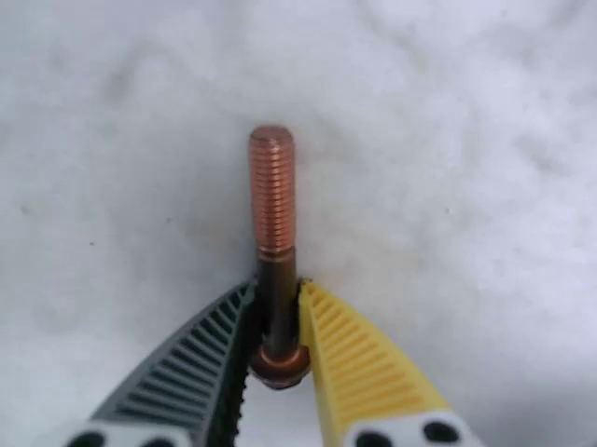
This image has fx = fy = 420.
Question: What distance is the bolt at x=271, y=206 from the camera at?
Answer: Looks like 10.1 cm.

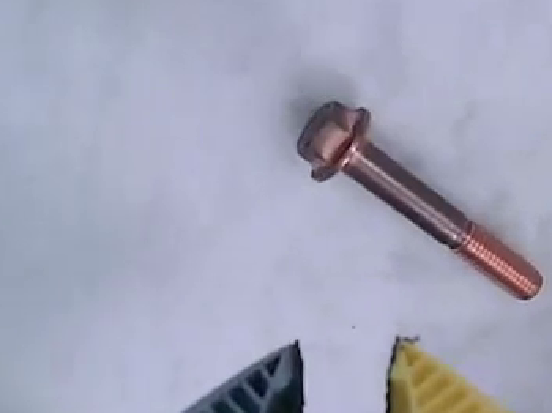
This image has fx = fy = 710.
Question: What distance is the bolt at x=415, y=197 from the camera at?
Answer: Looks like 18.0 cm.

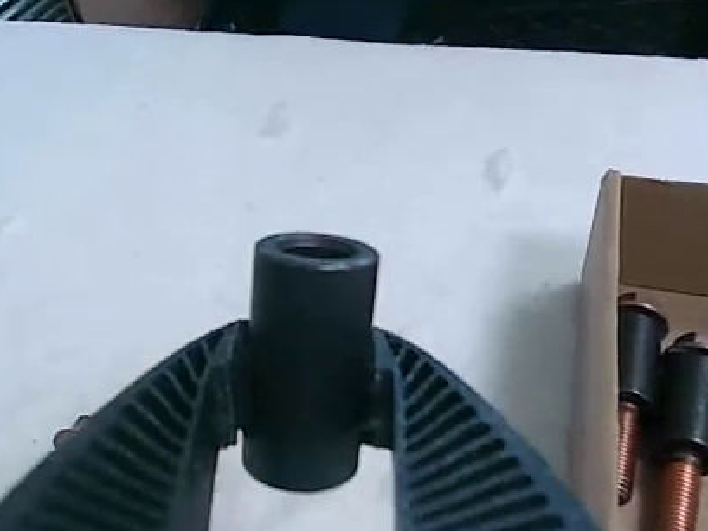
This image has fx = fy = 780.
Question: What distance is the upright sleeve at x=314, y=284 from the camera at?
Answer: Looks like 11.8 cm.

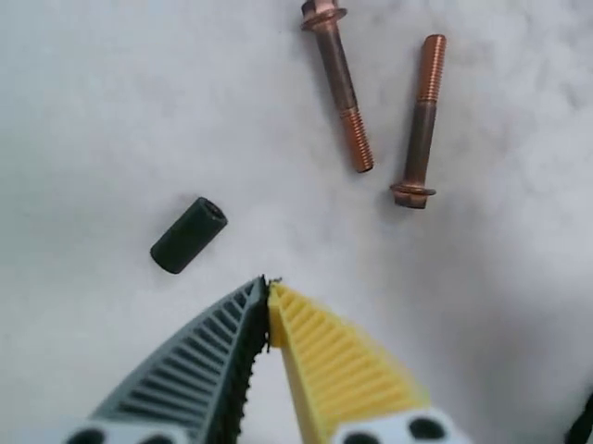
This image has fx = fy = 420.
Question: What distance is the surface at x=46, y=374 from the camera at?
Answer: Looks like 21.6 cm.

